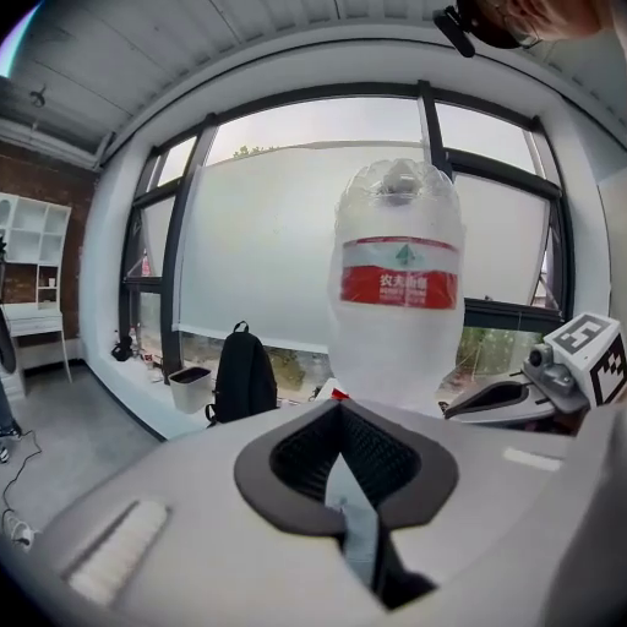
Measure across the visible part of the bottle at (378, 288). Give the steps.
Real size ~ 22.5 cm
Opposite edges: (328, 288), (461, 288)
Apparent size = 461 - 328 = 133 px
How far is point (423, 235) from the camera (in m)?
0.24
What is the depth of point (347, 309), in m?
0.30
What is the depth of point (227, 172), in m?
1.01
